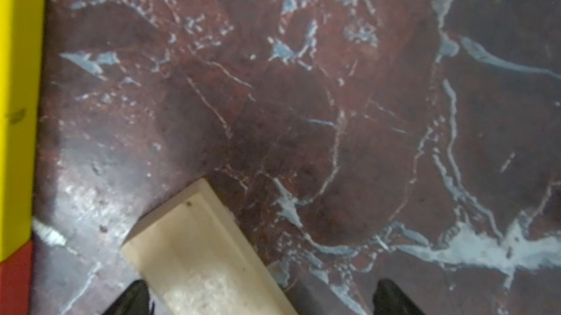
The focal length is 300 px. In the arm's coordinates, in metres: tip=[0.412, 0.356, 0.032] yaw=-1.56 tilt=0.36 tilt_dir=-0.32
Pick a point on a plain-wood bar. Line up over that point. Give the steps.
Plain-wood bar: at (229, 290)
Going straight down, the gripper lands at: (262, 293)
Gap right in the image ≈ -0.010 m
Gap up in the image ≈ 0.002 m
Image right, in the arm's axes = (cos(yaw), sin(yaw)) = (cos(-1.56), sin(-1.56)) = (0.011, -1.000)
Image up, in the arm's axes = (-sin(yaw), cos(yaw)) = (1.000, 0.011)
Move = gap right × image right + gap up × image up = -0.010 × (0.011, -1.000) + 0.002 × (1.000, 0.011) = (0.002, 0.010) m
Target = tip + move = (0.412, 0.356) + (0.002, 0.010) = (0.414, 0.366) m
Length of the move = √(0.002² + 0.010²) = 0.010 m
Lined up before moving (within 0.02 m)? 0.010 < 0.02, so yes
